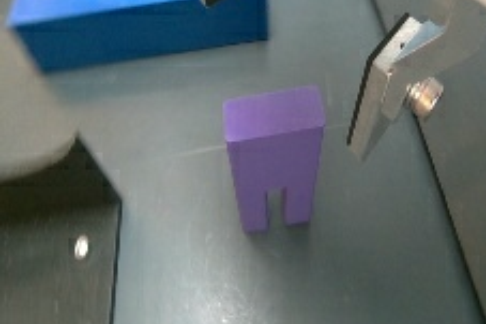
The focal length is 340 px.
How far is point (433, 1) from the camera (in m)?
0.297
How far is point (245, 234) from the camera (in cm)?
25.3
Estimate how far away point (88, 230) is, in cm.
25.0
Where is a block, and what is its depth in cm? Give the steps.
Pixel: (272, 140)
Edge pixels: (233, 167), (319, 151)
Span in the image = √((319 − 233)² + (167 − 151)²) = 87 px
True span ≈ 4.9 cm
Depth = focal length × true span / span in the image = 340 × 4.9 / 87 = 19.1 cm
